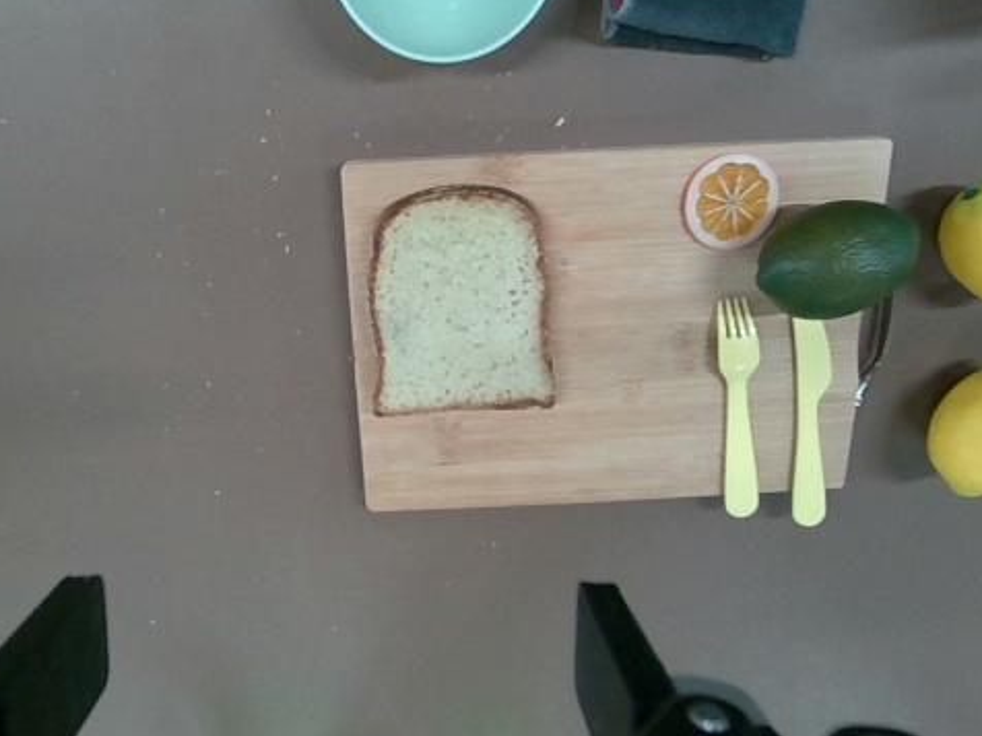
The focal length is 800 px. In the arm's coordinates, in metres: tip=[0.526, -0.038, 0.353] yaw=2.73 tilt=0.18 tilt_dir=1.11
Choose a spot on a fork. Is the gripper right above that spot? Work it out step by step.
Fork: at (737, 332)
Where the gripper would land: (382, 248)
Gap right in the picture ≈ 0.221 m
Gap up in the picture ≈ -0.056 m
Picture right, in the arm's axes = (cos(yaw), sin(yaw)) = (cos(2.73), sin(2.73)) = (-0.916, 0.400)
Picture up, in the arm's axes = (-sin(yaw), cos(yaw)) = (-0.400, -0.916)
Move = gap right × picture right + gap up × picture up = 0.221 × (-0.916, 0.400) + (-0.056) × (-0.400, -0.916) = (-0.180, 0.140) m
Target = tip + move = (0.526, -0.038) + (-0.180, 0.140) = (0.346, 0.102) m
Length of the move = √((-0.180)² + 0.140²) = 0.228 m
Lined up (within 0.02 m)? 0.228 ≥ 0.02, so no
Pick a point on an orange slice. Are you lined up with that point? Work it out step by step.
Orange slice: at (733, 194)
Where the gripper would land: (382, 248)
Gap right in the picture ≈ 0.210 m
Gap up in the picture ≈ 0.031 m
Picture right, in the arm's axes = (cos(yaw), sin(yaw)) = (cos(2.73), sin(2.73)) = (-0.916, 0.400)
Picture up, in the arm's axes = (-sin(yaw), cos(yaw)) = (-0.400, -0.916)
Move = gap right × picture right + gap up × picture up = 0.210 × (-0.916, 0.400) + 0.031 × (-0.400, -0.916) = (-0.205, 0.056) m
Target = tip + move = (0.526, -0.038) + (-0.205, 0.056) = (0.321, 0.018) m
Length of the move = √((-0.205)² + 0.056²) = 0.213 m
Lined up (within 0.02 m)? 0.213 ≥ 0.02, so no
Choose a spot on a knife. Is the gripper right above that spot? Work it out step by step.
Knife: at (811, 337)
Where the gripper would land: (382, 248)
Gap right in the picture ≈ 0.271 m
Gap up in the picture ≈ -0.061 m
Picture right, in the arm's axes = (cos(yaw), sin(yaw)) = (cos(2.73), sin(2.73)) = (-0.916, 0.400)
Picture up, in the arm's axes = (-sin(yaw), cos(yaw)) = (-0.400, -0.916)
Move = gap right × picture right + gap up × picture up = 0.271 × (-0.916, 0.400) + (-0.061) × (-0.400, -0.916) = (-0.224, 0.164) m
Target = tip + move = (0.526, -0.038) + (-0.224, 0.164) = (0.302, 0.126) m
Length of the move = √((-0.224)² + 0.164²) = 0.278 m
Lined up (within 0.02 m)? 0.278 ≥ 0.02, so no
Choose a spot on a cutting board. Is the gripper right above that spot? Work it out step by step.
Cutting board: at (632, 429)
Where the gripper would land: (382, 248)
Gap right in the picture ≈ 0.162 m
Gap up in the picture ≈ -0.127 m
Picture right, in the arm's axes = (cos(yaw), sin(yaw)) = (cos(2.73), sin(2.73)) = (-0.916, 0.400)
Picture up, in the arm's axes = (-sin(yaw), cos(yaw)) = (-0.400, -0.916)
Move = gap right × picture right + gap up × picture up = 0.162 × (-0.916, 0.400) + (-0.127) × (-0.400, -0.916) = (-0.098, 0.181) m
Target = tip + move = (0.526, -0.038) + (-0.098, 0.181) = (0.428, 0.143) m
Length of the move = √((-0.098)² + 0.181²) = 0.206 m
Lined up (within 0.02 m)? 0.206 ≥ 0.02, so no
